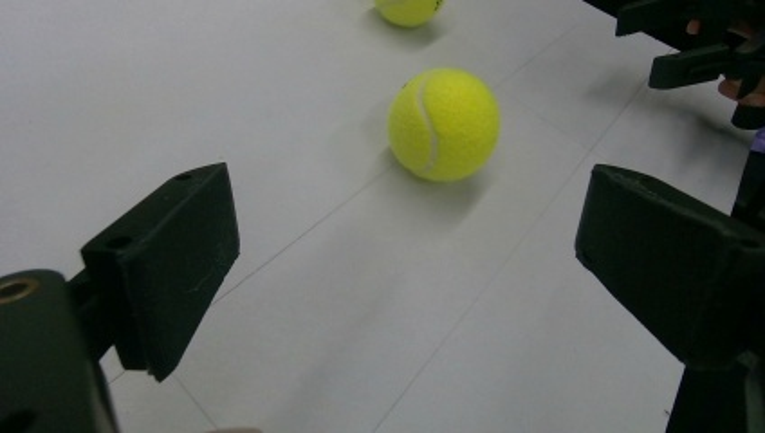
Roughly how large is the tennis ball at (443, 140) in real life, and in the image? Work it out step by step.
Physical size ≈ 6.2 cm
Edge pixels: (443, 69), (443, 181)
Size in the image = 181 − 69 = 112 px
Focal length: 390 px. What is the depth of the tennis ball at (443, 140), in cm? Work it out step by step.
Depth = focal length × physical size ÷ size in the image = 390 × 6.2 ÷ 112 = 21.6 cm
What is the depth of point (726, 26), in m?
0.30
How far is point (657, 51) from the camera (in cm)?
43.0
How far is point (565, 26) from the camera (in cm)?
42.0
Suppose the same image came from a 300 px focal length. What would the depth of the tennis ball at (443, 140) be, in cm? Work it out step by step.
Depth = focal length × physical size ÷ size in the image = 300 × 6.2 ÷ 112 = 16.6 cm
